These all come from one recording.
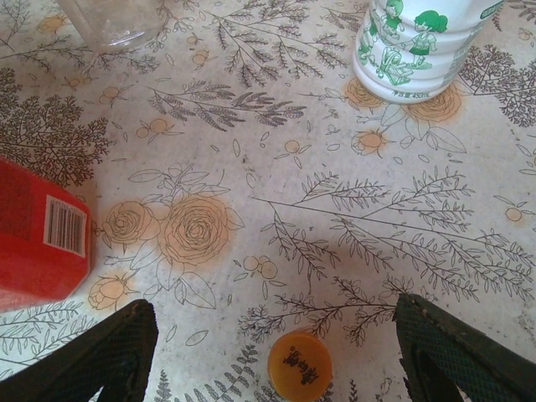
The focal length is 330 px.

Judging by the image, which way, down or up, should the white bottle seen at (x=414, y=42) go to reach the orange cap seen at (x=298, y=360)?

down

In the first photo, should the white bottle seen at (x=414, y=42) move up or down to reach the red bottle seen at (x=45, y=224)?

down

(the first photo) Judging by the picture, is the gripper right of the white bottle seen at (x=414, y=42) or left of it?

left

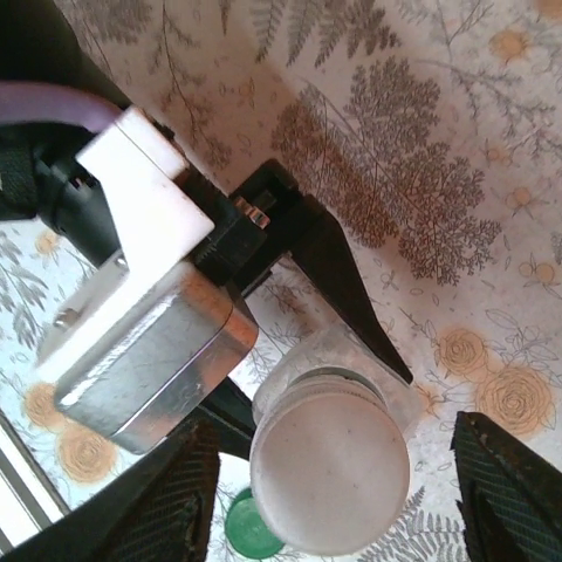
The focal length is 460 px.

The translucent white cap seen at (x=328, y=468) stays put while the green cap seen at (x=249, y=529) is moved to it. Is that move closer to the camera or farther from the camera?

closer

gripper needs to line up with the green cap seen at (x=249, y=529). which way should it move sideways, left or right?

left

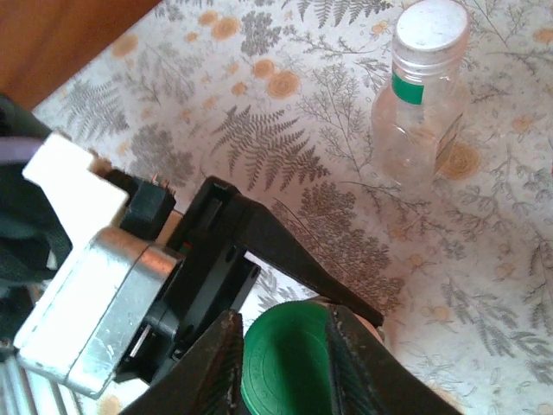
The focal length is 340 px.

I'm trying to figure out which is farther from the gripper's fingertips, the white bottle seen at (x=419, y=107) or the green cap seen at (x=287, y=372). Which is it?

white bottle

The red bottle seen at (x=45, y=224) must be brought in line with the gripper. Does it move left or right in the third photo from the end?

right

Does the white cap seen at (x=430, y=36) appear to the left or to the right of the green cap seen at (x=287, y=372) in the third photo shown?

right

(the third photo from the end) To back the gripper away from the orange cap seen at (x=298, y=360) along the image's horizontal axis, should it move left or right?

left

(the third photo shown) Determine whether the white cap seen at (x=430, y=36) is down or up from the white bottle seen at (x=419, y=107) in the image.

up

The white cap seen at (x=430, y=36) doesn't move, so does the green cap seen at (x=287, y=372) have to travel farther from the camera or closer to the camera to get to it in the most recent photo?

farther

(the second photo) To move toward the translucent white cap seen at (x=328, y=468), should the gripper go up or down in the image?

down

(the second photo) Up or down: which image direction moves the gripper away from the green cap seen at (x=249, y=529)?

up

